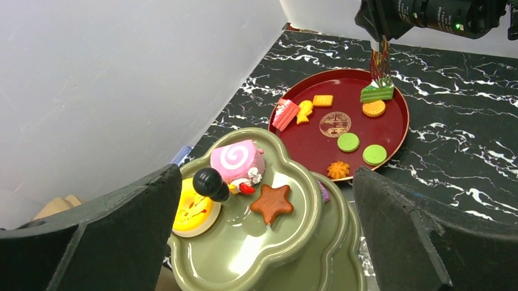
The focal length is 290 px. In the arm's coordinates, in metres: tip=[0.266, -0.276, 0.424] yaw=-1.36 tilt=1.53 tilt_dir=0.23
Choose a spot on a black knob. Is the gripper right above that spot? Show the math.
Black knob: pixel (210, 185)
Going straight down, the gripper lands: below the picture
Gap right in the picture: about -0.090 m
Gap up in the picture: about 0.053 m
Picture right, in the arm's axes = (cos(yaw), sin(yaw)) = (cos(-1.36), sin(-1.36)) = (0.209, -0.978)
Picture up, in the arm's axes = (-sin(yaw), cos(yaw)) = (0.978, 0.209)
Move = gap right * picture right + gap up * picture up = -0.090 * (0.209, -0.978) + 0.053 * (0.978, 0.209) = (0.033, 0.099) m
Goal = tip + move = (0.266, -0.276) + (0.033, 0.099) = (0.299, -0.177) m
Distance to move = sqrt(0.033^2 + 0.099^2) = 0.104 m
Lined up (within 0.02 m)? 0.104 >= 0.02, so no
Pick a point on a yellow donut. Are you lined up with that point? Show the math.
Yellow donut: pixel (198, 208)
Going straight down, the gripper lands: below the picture
Gap right in the picture: about -0.125 m
Gap up in the picture: about 0.051 m
Picture right, in the arm's axes = (cos(yaw), sin(yaw)) = (cos(-1.36), sin(-1.36)) = (0.209, -0.978)
Picture up, in the arm's axes = (-sin(yaw), cos(yaw)) = (0.978, 0.209)
Move = gap right * picture right + gap up * picture up = -0.125 * (0.209, -0.978) + 0.051 * (0.978, 0.209) = (0.024, 0.133) m
Goal = tip + move = (0.266, -0.276) + (0.024, 0.133) = (0.290, -0.143) m
Distance to move = sqrt(0.024^2 + 0.133^2) = 0.135 m
Lined up (within 0.02 m)? 0.135 >= 0.02, so no
